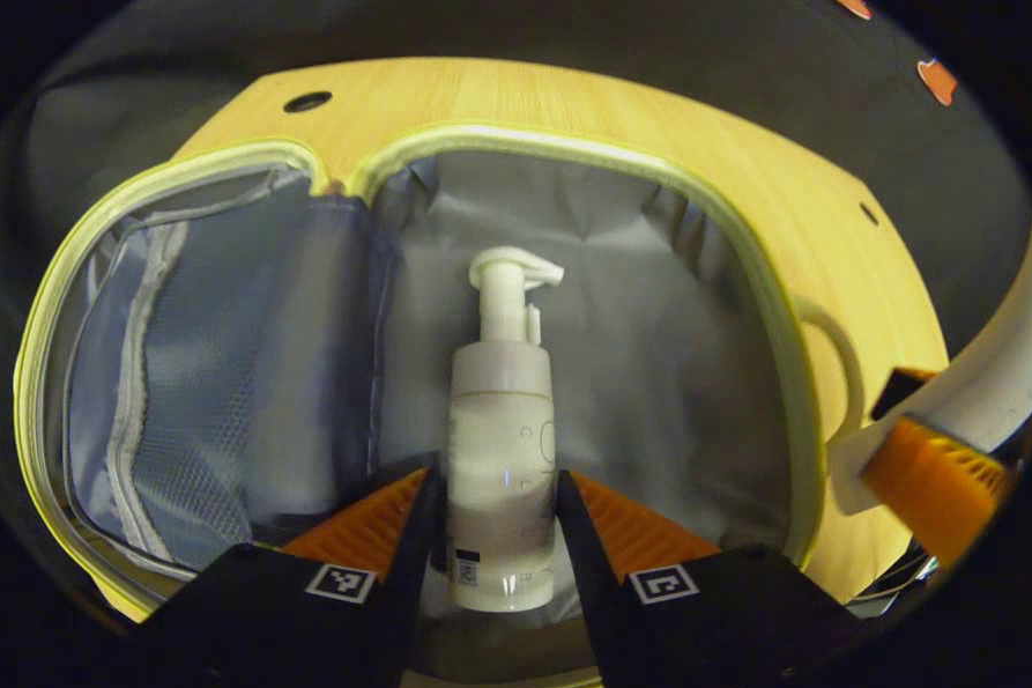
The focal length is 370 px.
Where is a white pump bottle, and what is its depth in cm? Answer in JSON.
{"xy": [500, 443], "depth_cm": 12.2}
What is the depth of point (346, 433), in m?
0.118
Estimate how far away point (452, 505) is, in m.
0.120
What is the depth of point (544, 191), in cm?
18.8
